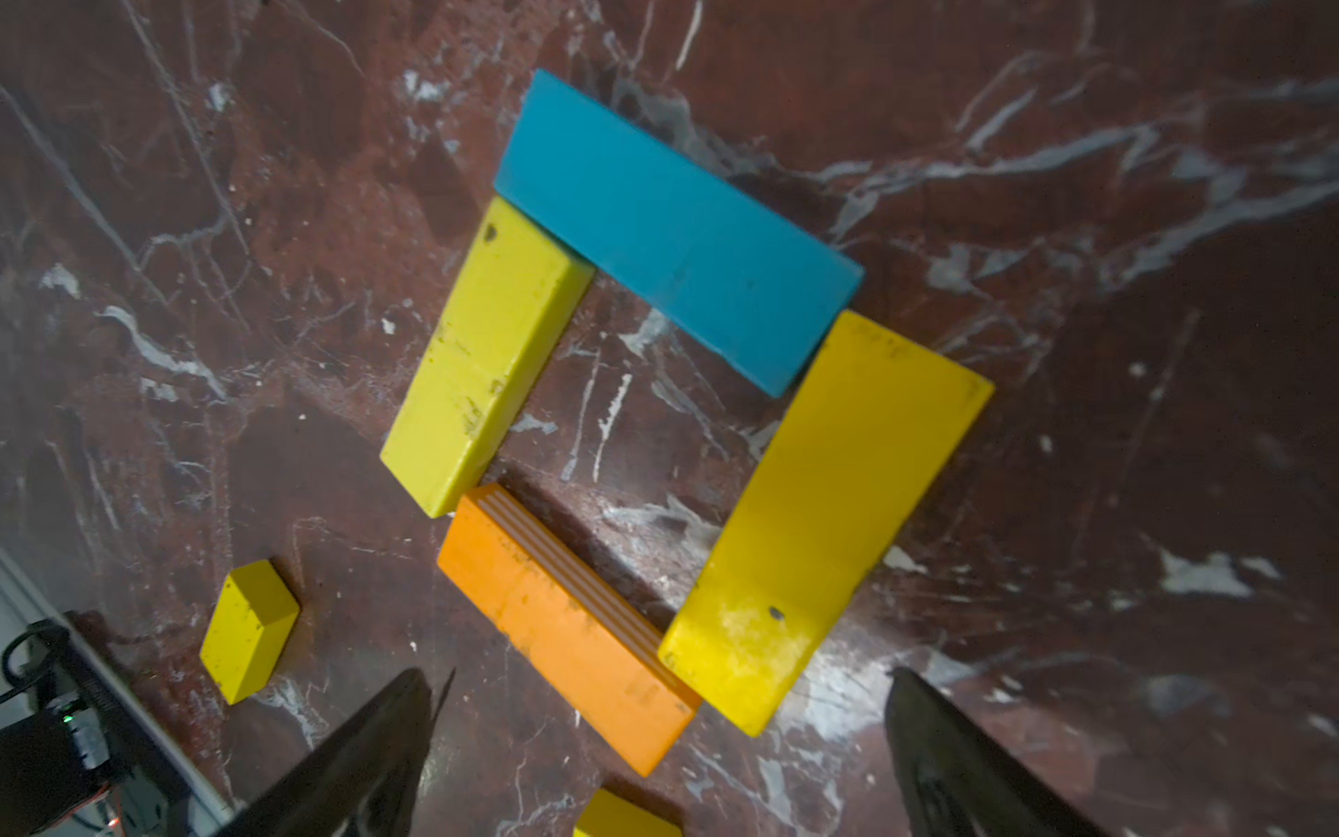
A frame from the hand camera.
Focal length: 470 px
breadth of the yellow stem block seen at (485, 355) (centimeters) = 3.2
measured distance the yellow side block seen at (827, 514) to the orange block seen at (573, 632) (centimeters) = 7.7
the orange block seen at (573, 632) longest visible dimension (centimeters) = 8.7
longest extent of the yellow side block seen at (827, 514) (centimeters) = 9.0
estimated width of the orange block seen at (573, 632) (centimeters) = 3.2
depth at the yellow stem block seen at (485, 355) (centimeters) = 13.2
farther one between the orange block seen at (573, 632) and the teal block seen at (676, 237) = orange block
